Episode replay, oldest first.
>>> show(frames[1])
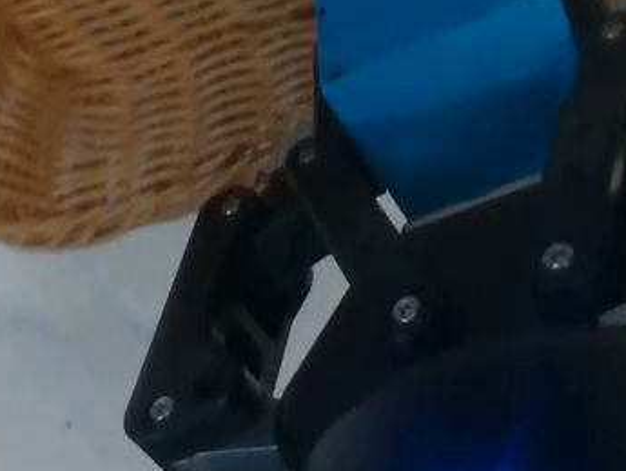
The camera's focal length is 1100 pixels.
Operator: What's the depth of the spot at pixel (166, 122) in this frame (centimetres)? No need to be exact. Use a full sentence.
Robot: Along the camera's viewing axis, the spot at pixel (166, 122) is 36cm out.
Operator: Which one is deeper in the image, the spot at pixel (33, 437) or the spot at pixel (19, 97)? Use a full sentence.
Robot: Looking at the spot at pixel (19, 97) and the spot at pixel (33, 437), the one further back is the spot at pixel (33, 437).
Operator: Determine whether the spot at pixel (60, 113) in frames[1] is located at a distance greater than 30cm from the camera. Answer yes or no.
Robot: Yes
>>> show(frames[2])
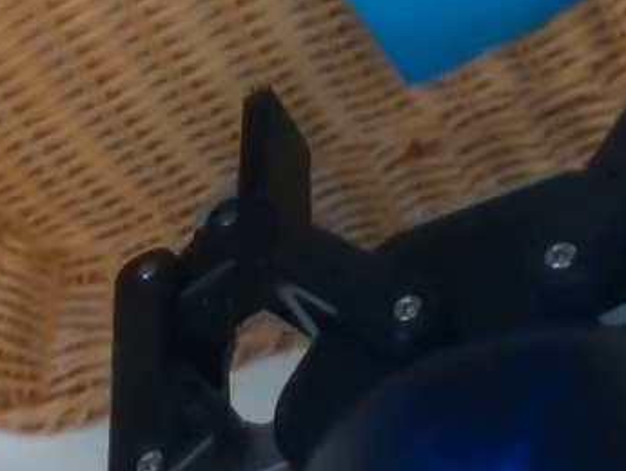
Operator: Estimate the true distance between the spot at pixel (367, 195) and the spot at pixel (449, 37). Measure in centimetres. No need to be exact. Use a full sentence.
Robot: The actual distance between the spot at pixel (367, 195) and the spot at pixel (449, 37) is close to 9cm.
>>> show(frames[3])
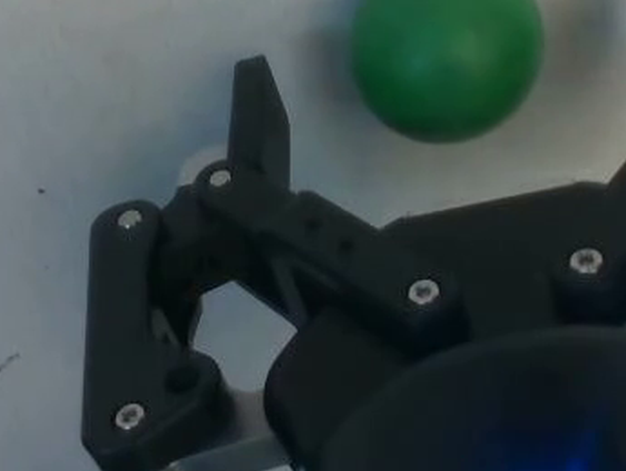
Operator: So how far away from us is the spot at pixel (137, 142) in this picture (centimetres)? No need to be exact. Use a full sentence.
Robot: The spot at pixel (137, 142) has a depth from the camera of 28cm.
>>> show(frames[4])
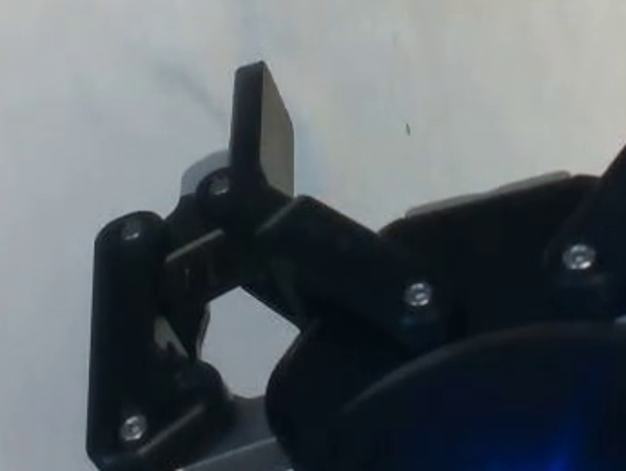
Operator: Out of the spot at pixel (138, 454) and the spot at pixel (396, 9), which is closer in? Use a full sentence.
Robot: Depth-wise, of the spot at pixel (138, 454) and the spot at pixel (396, 9), the nearer is the spot at pixel (138, 454).
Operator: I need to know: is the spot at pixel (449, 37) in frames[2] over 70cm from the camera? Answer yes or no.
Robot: No
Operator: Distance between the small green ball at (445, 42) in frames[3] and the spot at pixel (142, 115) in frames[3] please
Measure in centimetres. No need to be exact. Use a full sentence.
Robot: The distance separating the small green ball at (445, 42) in frames[3] and the spot at pixel (142, 115) in frames[3] is roughly 9cm.
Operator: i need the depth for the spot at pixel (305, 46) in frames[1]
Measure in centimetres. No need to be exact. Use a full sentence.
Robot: The spot at pixel (305, 46) in frames[1] appears at a camera distance of 35cm.
